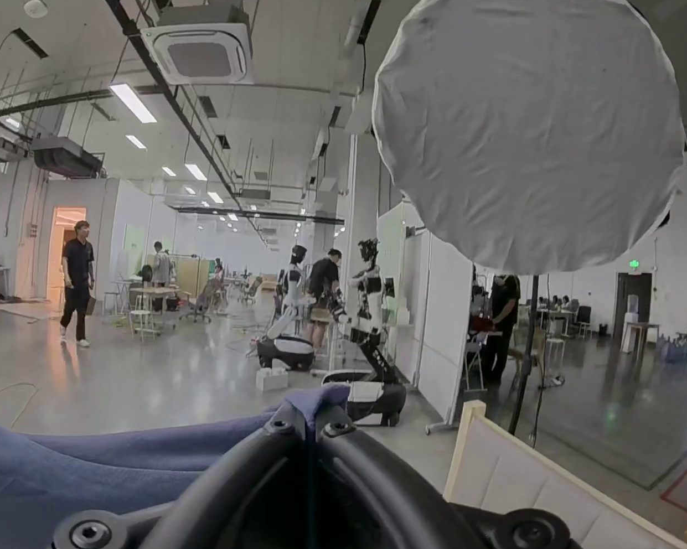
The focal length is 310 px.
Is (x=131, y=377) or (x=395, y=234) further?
(x=395, y=234)

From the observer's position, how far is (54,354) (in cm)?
270.8

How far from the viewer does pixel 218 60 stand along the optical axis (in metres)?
2.467

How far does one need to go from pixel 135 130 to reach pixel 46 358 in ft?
18.215

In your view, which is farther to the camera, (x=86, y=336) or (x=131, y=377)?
(x=86, y=336)

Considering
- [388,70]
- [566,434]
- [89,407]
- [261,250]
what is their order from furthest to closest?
[261,250] > [566,434] > [89,407] > [388,70]

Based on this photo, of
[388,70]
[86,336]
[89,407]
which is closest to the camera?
[388,70]

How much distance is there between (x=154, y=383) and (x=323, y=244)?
190.28 inches

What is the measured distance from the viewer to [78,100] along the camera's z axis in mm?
3191

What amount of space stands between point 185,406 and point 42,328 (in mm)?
3528

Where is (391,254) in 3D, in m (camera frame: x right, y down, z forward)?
(0.596, -0.248, 3.852)

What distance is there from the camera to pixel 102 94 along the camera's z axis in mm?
3243

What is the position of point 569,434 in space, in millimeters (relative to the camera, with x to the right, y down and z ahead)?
(2256, 1548, 2326)

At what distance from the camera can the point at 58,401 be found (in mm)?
1805

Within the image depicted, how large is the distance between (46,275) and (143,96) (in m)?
4.765

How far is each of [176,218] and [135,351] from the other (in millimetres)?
3839

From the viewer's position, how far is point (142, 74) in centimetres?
357.5

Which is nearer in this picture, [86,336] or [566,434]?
[566,434]

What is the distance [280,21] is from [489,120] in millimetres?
4985

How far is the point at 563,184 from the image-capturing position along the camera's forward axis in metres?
0.637

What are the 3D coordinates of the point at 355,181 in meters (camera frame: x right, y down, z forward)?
(0.244, -1.805, 5.929)

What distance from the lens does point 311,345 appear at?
12.708 feet

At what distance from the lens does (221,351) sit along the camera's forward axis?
4219 mm
